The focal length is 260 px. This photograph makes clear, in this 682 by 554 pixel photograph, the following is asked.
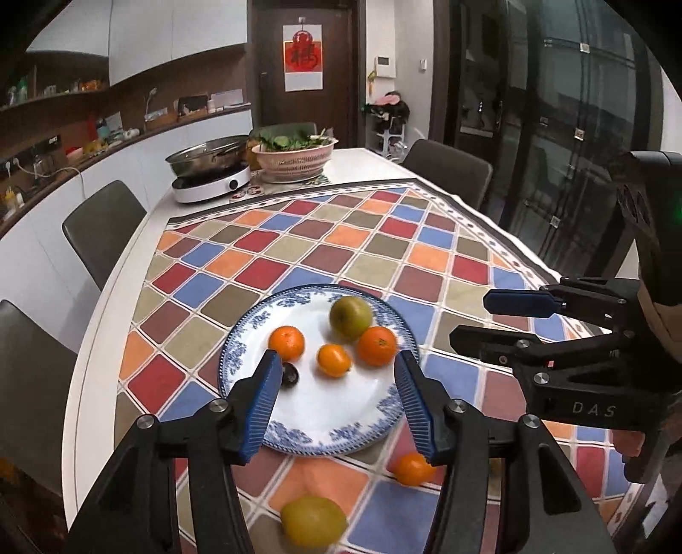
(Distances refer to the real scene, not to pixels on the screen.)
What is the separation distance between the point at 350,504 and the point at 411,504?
0.053 meters

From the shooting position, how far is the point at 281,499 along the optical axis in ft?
0.551

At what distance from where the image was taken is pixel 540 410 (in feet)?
0.238

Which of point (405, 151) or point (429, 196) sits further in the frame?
point (405, 151)

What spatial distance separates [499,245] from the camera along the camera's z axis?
0.462 m

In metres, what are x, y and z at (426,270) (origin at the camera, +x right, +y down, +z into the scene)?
(0.138, -0.030, 0.395)

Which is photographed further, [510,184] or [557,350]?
[510,184]

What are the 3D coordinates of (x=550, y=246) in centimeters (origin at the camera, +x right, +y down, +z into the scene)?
(114.1, -23.3, 105.0)

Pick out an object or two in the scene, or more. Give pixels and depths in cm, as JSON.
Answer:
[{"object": "counter", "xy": [362, 157], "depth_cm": 93.7}]

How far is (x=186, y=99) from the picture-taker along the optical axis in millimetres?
1308

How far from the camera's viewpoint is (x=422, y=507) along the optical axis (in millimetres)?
159

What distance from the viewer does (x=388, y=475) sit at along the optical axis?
0.608 ft

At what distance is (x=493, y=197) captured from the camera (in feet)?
4.644

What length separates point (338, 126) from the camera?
205.1cm

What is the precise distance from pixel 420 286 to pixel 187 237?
478 mm

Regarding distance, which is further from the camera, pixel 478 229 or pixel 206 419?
pixel 478 229

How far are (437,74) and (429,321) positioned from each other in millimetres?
1894

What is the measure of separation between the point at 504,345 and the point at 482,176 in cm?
69.5
